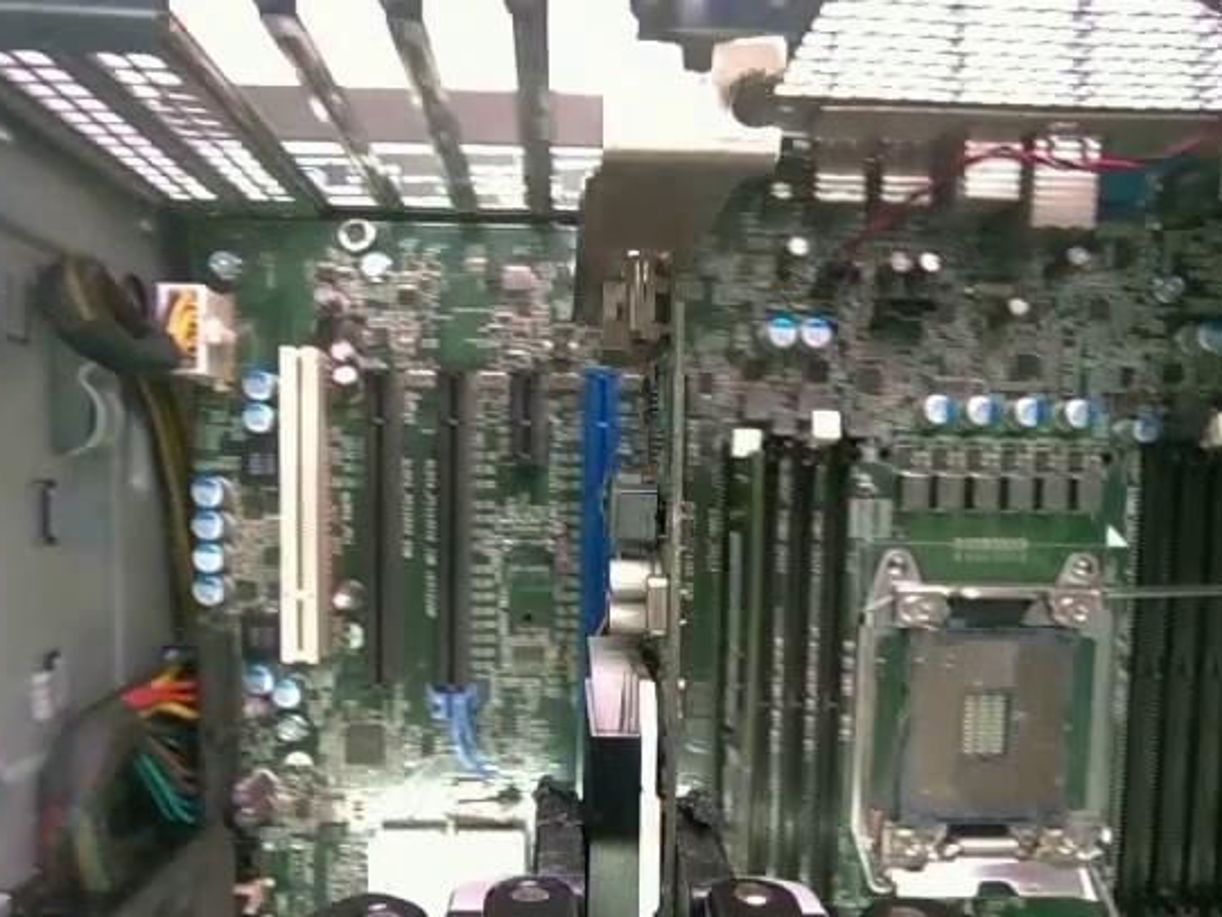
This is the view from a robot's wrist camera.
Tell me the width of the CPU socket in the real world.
7.8 centimeters
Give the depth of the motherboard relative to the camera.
25.6 centimeters
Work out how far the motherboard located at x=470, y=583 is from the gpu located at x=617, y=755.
13.1 centimeters
